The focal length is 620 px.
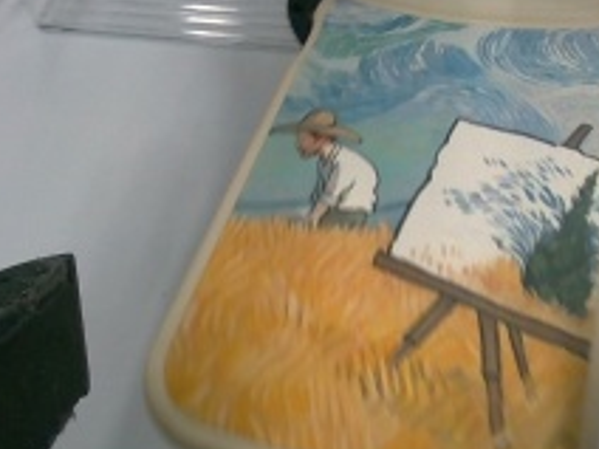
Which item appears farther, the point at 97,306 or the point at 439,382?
the point at 97,306

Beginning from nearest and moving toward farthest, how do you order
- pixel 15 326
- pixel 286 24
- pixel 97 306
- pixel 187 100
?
pixel 15 326, pixel 97 306, pixel 187 100, pixel 286 24

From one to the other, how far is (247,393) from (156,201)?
0.180 m

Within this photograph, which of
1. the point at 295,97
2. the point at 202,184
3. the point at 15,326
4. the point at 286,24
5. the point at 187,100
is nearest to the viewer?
the point at 15,326

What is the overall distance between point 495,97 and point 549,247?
0.125 ft

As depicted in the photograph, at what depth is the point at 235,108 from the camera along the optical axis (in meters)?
0.302

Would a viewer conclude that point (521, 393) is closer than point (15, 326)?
No

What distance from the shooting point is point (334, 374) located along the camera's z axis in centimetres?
10.7

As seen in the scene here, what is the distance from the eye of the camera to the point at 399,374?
0.106 m

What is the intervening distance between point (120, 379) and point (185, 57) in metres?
0.171

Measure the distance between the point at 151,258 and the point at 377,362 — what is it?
17.0 cm

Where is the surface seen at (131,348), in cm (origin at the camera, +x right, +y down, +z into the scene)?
(-6.4, 4.8, 23.8)

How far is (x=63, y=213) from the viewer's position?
27.3 cm

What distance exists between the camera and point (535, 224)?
11.8 centimetres

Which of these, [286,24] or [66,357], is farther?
[286,24]

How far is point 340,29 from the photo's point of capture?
5.94 inches

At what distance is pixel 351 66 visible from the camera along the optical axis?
144mm

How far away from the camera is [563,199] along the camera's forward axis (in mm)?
120

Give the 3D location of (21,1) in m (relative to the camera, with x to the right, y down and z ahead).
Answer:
(-0.155, -0.125, 0.352)

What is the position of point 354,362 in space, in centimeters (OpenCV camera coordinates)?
(1.0, 2.5, 10.8)

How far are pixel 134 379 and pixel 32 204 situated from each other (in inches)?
3.87

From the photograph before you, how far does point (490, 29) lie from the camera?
145 mm

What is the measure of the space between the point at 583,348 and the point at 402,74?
71 mm
